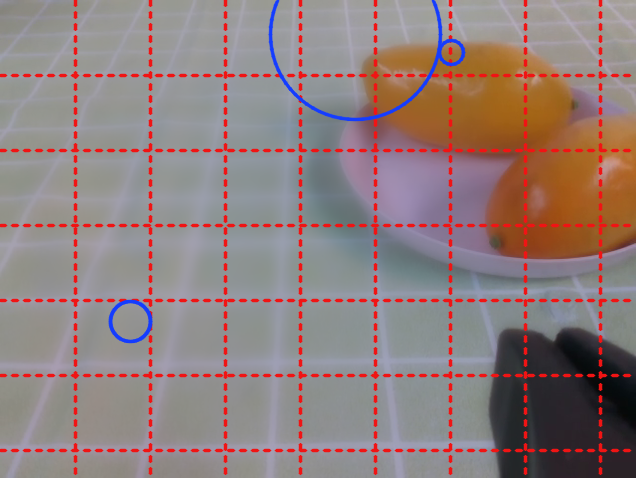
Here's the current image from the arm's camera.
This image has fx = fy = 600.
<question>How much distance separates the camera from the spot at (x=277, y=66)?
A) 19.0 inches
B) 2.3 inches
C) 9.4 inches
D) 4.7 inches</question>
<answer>A</answer>
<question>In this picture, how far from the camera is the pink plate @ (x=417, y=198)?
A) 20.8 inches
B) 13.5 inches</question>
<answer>B</answer>
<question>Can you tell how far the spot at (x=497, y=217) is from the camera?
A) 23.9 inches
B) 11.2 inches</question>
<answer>B</answer>
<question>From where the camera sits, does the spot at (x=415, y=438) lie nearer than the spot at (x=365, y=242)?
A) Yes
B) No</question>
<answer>A</answer>
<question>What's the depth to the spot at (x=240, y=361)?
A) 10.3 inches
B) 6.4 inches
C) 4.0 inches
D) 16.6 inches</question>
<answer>A</answer>
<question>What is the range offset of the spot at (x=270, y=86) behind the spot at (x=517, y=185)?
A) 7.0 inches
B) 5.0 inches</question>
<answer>A</answer>
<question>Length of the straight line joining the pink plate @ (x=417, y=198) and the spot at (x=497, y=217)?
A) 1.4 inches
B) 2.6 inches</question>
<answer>B</answer>
